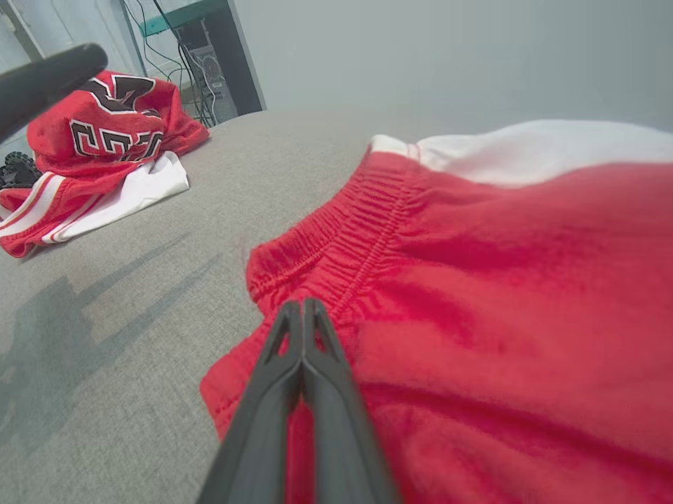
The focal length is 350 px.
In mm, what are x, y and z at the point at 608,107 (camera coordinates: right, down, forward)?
(345, -184, 485)

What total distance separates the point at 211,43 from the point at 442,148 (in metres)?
1.609

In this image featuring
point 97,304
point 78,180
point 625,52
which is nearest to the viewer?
point 97,304

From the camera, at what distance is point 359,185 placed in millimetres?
136

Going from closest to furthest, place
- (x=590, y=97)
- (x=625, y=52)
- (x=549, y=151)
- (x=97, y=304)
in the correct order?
(x=549, y=151) < (x=97, y=304) < (x=625, y=52) < (x=590, y=97)

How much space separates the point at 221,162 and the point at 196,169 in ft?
0.089

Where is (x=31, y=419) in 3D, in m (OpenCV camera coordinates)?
(-0.147, 0.081, 0.143)

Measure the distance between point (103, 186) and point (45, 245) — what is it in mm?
74

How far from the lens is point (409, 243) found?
12.1 centimetres

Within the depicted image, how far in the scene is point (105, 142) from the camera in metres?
0.311

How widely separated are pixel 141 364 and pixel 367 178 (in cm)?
13.2

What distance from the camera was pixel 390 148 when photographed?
13.5 cm

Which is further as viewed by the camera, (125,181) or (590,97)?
(590,97)

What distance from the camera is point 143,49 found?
4.824 ft

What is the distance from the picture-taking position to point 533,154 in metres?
0.125

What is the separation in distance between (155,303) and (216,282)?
1.44 inches

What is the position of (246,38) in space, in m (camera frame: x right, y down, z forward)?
(-0.219, -0.512, 0.847)

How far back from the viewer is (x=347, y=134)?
328mm

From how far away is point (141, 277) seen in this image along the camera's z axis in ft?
0.677

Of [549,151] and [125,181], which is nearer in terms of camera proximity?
[549,151]

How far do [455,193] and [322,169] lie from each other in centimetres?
16.4

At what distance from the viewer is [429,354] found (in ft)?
0.318

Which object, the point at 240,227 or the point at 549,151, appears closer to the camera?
the point at 549,151
